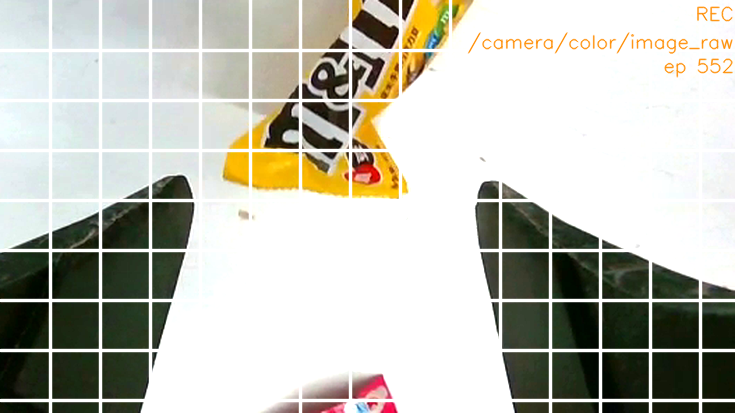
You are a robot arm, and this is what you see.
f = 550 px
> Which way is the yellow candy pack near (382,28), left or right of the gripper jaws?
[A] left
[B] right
B
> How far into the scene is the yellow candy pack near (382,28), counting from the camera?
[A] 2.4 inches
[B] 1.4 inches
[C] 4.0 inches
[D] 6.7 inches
D
